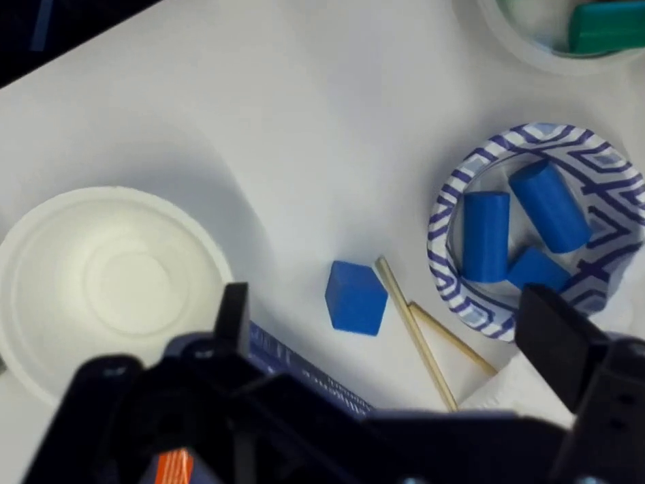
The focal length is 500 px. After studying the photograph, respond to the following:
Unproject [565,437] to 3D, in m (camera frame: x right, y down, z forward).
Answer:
(0.039, 0.031, 0.083)

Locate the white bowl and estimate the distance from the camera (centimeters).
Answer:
(44, 264), 32.3 centimeters

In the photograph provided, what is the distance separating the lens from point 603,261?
14.69 inches

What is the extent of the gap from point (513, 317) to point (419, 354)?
0.242 feet

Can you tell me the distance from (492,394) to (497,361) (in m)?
0.026

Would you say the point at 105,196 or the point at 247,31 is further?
the point at 247,31

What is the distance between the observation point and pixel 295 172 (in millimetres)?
355

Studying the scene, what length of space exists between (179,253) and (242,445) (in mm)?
267

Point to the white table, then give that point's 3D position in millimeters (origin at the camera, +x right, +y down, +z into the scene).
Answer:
(296, 120), at (-18, -85, 347)

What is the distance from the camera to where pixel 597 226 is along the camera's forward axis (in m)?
0.376

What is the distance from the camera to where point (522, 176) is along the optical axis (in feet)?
1.183

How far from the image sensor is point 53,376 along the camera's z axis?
0.312 metres

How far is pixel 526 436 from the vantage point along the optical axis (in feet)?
0.304

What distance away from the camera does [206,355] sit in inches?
4.37

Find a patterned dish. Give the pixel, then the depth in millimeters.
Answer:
(439, 237), 342 millimeters

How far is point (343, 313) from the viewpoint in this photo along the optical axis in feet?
1.059

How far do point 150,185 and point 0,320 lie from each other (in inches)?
5.04

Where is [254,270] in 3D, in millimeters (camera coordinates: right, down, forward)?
(-51, 21, 368)

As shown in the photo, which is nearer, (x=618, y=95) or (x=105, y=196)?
(x=105, y=196)

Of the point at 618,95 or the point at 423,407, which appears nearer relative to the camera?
the point at 618,95
